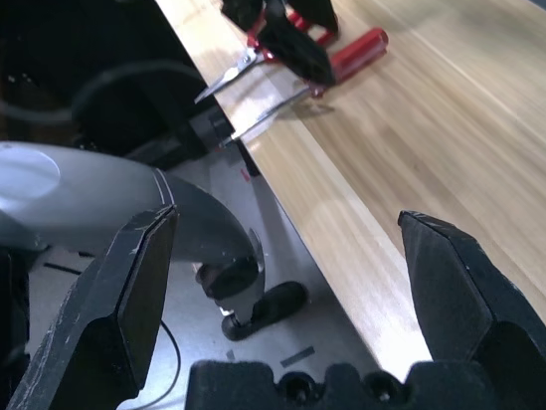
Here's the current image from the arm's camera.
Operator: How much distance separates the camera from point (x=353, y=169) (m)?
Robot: 0.314 m
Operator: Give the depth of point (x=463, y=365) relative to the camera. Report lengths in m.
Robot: 0.064 m
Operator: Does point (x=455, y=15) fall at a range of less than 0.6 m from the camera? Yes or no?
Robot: yes
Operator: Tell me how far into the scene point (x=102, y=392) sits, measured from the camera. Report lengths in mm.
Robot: 81 mm
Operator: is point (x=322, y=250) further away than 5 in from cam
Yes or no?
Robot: yes
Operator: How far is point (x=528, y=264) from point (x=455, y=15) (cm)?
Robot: 24.2 cm
